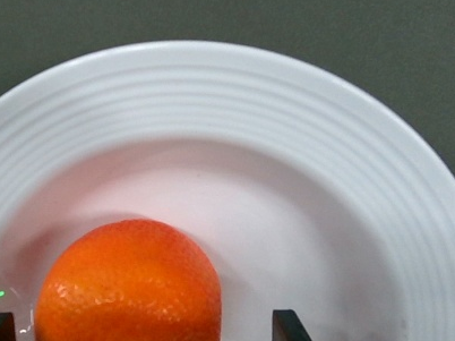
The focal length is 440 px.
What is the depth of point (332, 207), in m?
0.152
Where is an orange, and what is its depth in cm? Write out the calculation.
Location: (128, 309)
Endpoints: (34, 321), (220, 321)
Apparent span = 220 - 34 = 186 px
Physical span ≈ 6.0 cm
Distance from the camera = focal length × physical span / apparent span = 440 × 6.0 / 186 = 14.2 cm
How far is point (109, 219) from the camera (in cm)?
17.3
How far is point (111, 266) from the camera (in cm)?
13.7
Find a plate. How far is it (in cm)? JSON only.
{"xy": [324, 213], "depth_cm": 15.5}
